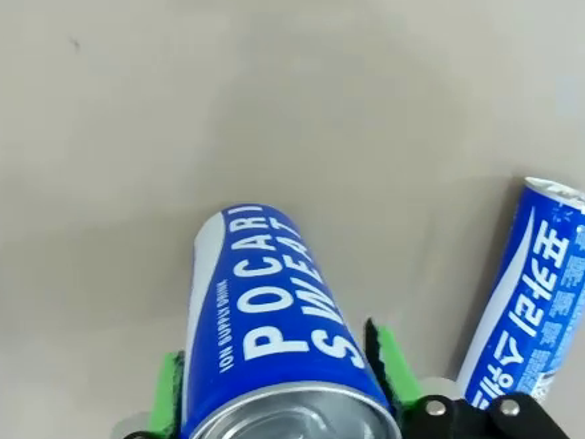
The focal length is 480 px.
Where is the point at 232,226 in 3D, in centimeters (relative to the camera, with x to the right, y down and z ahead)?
(-2.3, 0.3, 18.1)

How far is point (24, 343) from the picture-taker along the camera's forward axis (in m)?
0.218

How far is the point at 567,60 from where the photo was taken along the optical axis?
8.33 inches

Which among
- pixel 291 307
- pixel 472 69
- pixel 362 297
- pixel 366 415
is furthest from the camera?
pixel 362 297

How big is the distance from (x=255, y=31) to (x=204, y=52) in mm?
23

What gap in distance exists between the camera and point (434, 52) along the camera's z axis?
7.94 inches

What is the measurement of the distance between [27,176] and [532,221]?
0.752 ft

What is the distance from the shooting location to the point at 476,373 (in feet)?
0.754

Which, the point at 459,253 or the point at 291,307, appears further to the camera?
the point at 459,253

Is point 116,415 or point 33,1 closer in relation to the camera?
point 33,1

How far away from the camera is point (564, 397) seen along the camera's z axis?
0.965 ft

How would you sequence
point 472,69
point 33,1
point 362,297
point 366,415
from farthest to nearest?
point 362,297 > point 472,69 > point 33,1 > point 366,415

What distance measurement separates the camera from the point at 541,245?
0.199 m

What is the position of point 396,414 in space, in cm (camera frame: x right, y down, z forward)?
(2.5, 4.6, 10.7)

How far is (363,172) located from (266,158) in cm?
4.4

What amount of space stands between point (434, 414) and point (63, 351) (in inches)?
7.73

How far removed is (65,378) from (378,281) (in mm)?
172

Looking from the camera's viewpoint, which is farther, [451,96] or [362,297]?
[362,297]

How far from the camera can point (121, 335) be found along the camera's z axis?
8.86 inches

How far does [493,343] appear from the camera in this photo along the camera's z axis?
220mm

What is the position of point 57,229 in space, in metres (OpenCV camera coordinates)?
(-0.107, 0.004, 0.202)

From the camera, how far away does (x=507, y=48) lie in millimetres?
205

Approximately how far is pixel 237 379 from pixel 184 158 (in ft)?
0.412
